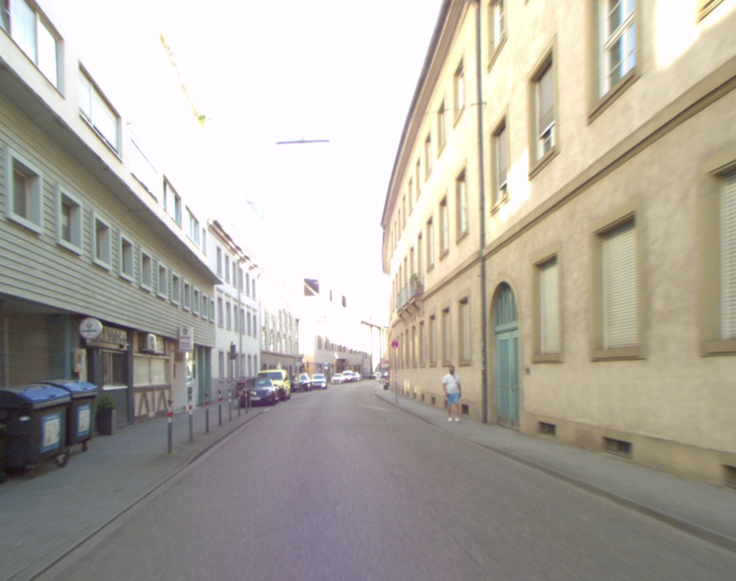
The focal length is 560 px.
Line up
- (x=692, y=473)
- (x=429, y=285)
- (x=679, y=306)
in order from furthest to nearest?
1. (x=429, y=285)
2. (x=679, y=306)
3. (x=692, y=473)

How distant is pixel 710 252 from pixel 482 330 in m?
9.65

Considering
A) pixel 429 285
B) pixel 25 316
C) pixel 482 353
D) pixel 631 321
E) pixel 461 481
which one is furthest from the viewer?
pixel 429 285

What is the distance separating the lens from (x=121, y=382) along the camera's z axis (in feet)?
50.5

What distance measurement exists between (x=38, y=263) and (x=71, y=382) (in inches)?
120

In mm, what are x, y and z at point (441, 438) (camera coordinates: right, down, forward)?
(1818, 3778, 13936)

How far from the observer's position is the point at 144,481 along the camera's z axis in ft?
27.3

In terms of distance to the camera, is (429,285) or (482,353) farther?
(429,285)

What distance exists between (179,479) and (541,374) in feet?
26.2

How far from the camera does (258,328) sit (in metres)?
43.0

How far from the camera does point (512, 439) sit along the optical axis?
517 inches

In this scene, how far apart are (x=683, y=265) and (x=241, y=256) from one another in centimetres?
3257

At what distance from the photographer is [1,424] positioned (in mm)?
7767

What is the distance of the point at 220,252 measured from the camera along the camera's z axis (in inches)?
1286

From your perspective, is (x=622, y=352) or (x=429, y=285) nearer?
(x=622, y=352)

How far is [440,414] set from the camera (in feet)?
63.5

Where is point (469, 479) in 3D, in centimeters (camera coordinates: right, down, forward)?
(155, 295, 845)

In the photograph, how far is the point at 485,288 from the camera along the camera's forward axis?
16.9 metres

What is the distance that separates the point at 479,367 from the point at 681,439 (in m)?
9.43

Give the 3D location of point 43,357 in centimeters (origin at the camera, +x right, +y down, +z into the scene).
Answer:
(-732, 149, 1178)

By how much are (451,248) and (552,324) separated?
884cm

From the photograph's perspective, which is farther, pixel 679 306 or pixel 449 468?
pixel 449 468

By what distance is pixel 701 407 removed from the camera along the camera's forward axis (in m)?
7.21
